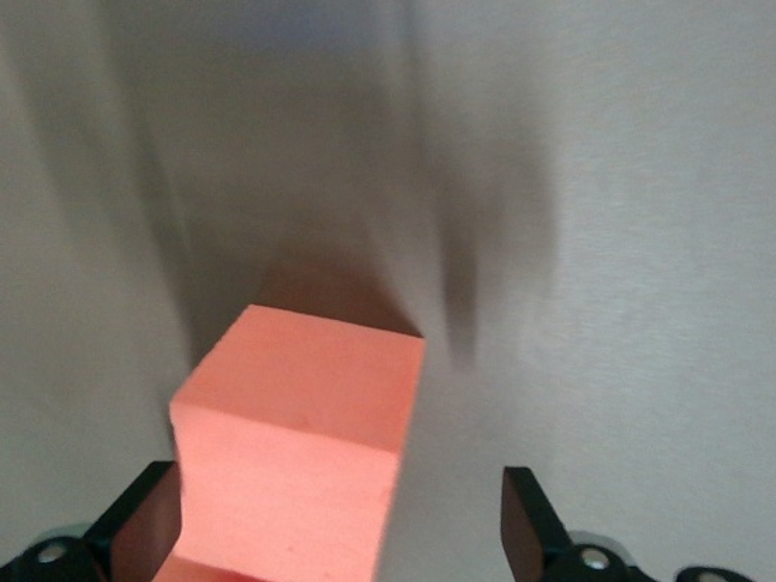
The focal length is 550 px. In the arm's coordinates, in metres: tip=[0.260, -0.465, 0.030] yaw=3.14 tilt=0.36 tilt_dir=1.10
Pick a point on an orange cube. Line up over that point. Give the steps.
Orange cube: pixel (295, 458)
Going straight down, the gripper lands at: (342, 494)
Error right in the picture ≈ -0.007 m
Error up in the picture ≈ 0.029 m
Picture right, in the arm's axes = (cos(yaw), sin(yaw)) = (cos(3.14), sin(3.14)) = (-1.000, 0.002)
Picture up, in the arm's axes = (-sin(yaw), cos(yaw)) = (-0.002, -1.000)
Move = error right × picture right + error up × picture up = -0.007 × (-1.000, 0.002) + 0.029 × (-0.002, -1.000) = (0.007, -0.029) m
Goal = tip + move = (0.260, -0.465) + (0.007, -0.029) = (0.267, -0.494) m
Length of the move = √(0.007² + (-0.029)²) = 0.030 m
Already lined up (within 0.02 m)? 0.030 ≥ 0.02, so no
